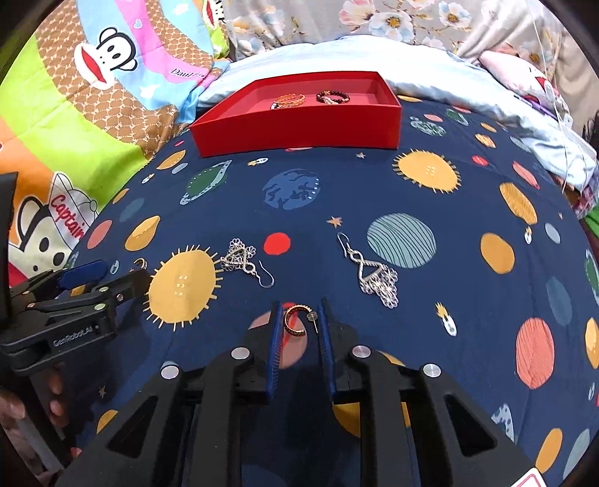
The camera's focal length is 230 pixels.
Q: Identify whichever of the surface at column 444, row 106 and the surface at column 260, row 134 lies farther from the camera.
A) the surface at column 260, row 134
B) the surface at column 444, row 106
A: B) the surface at column 444, row 106
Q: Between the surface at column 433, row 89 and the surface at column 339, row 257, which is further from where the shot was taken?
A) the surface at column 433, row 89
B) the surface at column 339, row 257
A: A) the surface at column 433, row 89
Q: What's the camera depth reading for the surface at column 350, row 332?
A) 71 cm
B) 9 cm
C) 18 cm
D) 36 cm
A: B) 9 cm
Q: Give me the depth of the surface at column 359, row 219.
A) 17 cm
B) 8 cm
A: A) 17 cm
